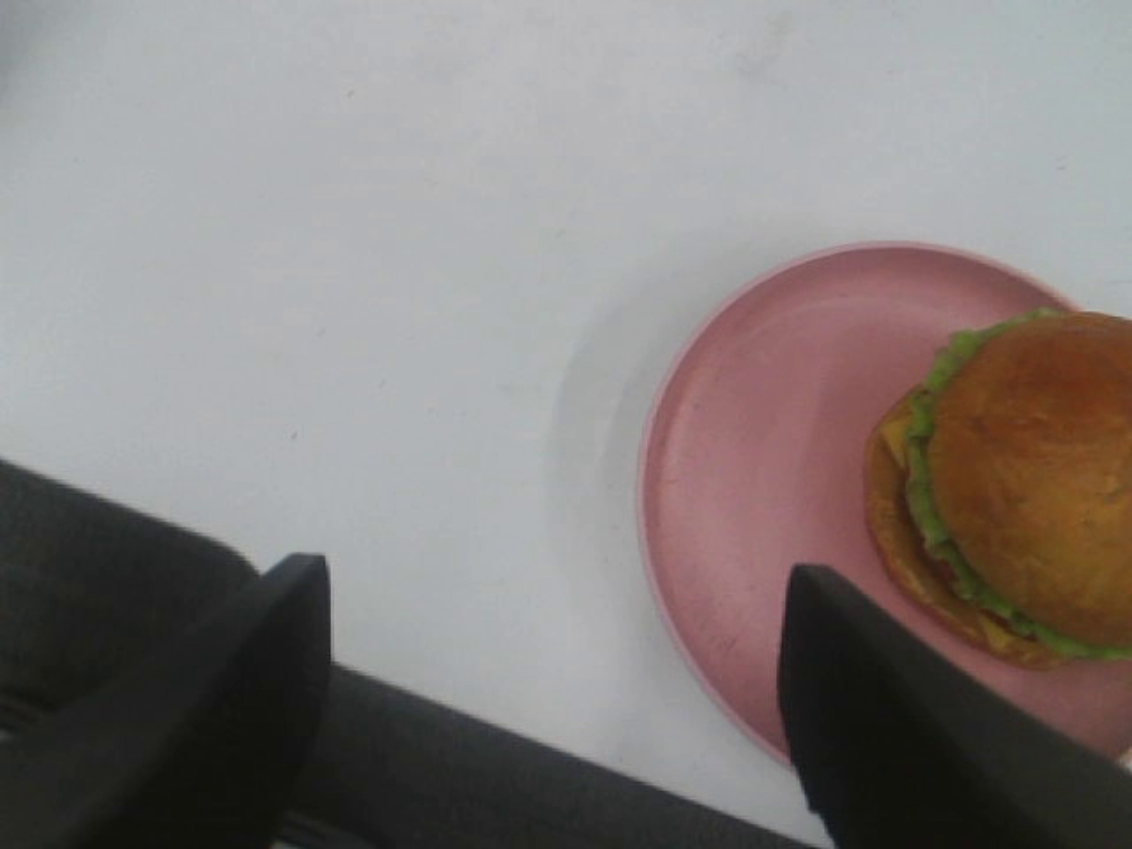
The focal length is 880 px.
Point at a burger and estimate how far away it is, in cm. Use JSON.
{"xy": [1017, 480], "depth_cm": 25.9}
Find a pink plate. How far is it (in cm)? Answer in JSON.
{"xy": [761, 480], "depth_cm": 33.3}
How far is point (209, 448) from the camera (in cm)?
33.7
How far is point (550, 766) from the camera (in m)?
0.307
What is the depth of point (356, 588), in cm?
32.3
